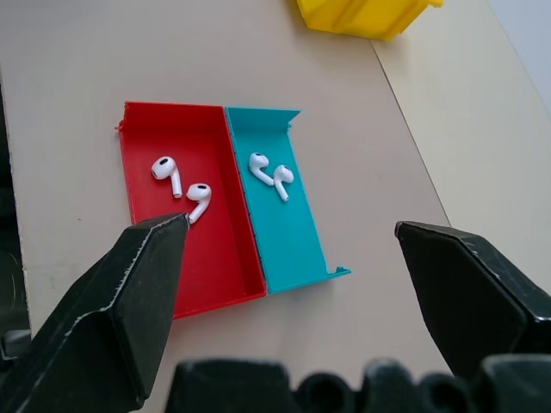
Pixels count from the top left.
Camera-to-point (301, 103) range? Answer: 0.352 m
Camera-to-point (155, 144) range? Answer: 0.259 m
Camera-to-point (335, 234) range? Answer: 0.306 m
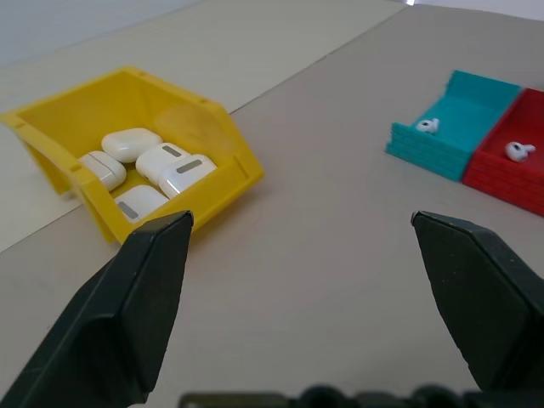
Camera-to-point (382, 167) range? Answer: 0.304 m
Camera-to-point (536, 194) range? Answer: 0.248 m
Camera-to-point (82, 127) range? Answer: 0.299 m
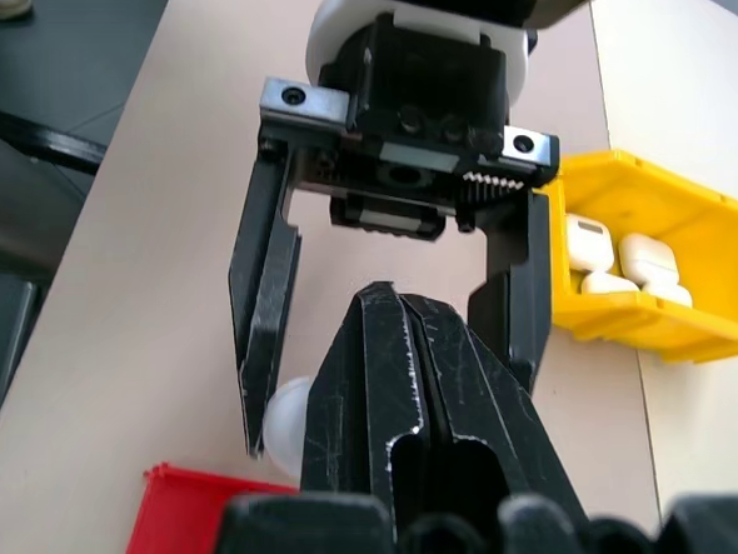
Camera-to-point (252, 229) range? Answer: 0.117 m
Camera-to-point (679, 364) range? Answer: 0.382 m
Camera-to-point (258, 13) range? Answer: 0.348 m
